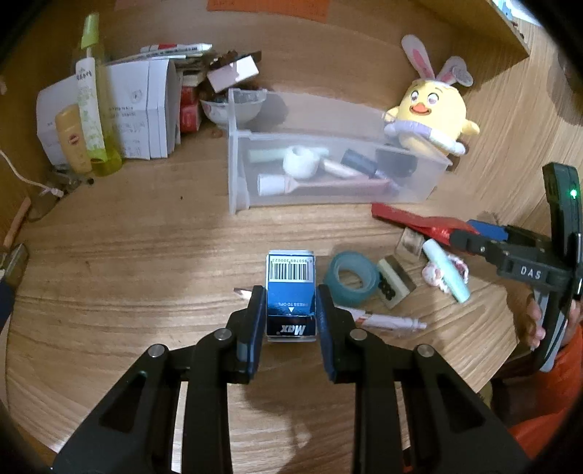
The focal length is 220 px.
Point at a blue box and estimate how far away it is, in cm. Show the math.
Location: (290, 272)
Edges: (290, 250), (291, 341)
Apparent span = √((291 − 290)² + (341 − 250)²) = 91 px
True span ≈ 5.1 cm
Distance = focal length × true span / apparent span = 220 × 5.1 / 91 = 12.3 cm
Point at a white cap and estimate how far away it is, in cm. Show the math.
Location: (270, 185)
Edges: (257, 185), (285, 185)
Apparent span = 285 − 257 = 28 px
True span ≈ 2.4 cm
Distance = focal length × true span / apparent span = 220 × 2.4 / 28 = 18.9 cm
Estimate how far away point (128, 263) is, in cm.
14.4
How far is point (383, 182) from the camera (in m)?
0.22
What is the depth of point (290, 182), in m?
0.19
